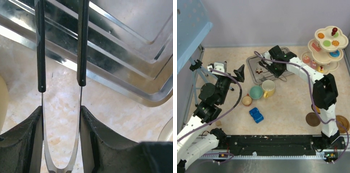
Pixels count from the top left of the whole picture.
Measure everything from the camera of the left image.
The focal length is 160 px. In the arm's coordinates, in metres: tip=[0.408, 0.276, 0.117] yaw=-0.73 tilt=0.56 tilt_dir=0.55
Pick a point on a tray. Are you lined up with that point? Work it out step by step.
Tray: at (144, 50)
Where the gripper would land: (52, 80)
Gap right in the image: about 0.142 m
Gap up in the image: about 0.044 m
Image right, in the arm's axes = (cos(yaw), sin(yaw)) = (cos(-0.73), sin(-0.73)) = (0.745, -0.667)
Image up, in the arm's axes = (-sin(yaw), cos(yaw)) = (0.667, 0.745)
Move = gap right * image right + gap up * image up = 0.142 * (0.745, -0.667) + 0.044 * (0.667, 0.745) = (0.135, -0.062) m
Target = tip + move = (0.408, 0.276) + (0.135, -0.062) = (0.543, 0.214) m
Distance to move = sqrt(0.135^2 + (-0.062)^2) = 0.149 m
Lined up (within 0.02 m)? 0.149 >= 0.02, so no
